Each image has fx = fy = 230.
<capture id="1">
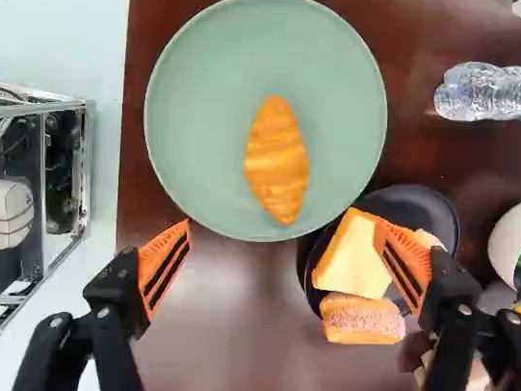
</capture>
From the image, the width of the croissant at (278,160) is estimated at 6.3 centimeters.
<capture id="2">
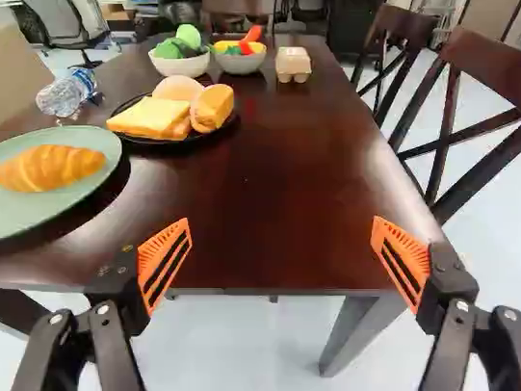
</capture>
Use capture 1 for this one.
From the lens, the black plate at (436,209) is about 33.7 centimeters away.
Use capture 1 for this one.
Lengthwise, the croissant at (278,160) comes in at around 13.1 centimeters.
